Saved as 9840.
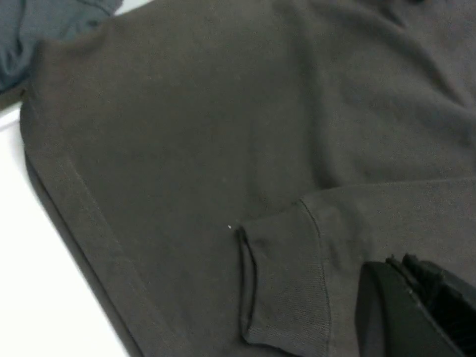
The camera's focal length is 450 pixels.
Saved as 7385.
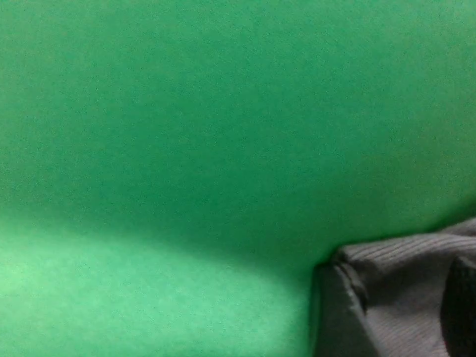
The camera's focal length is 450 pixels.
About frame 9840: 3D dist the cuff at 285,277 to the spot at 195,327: 6.7 centimeters
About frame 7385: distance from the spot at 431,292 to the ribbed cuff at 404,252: 1.9 centimeters
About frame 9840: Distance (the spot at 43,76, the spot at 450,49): 32.4 centimeters
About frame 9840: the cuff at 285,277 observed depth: 29.8 centimeters
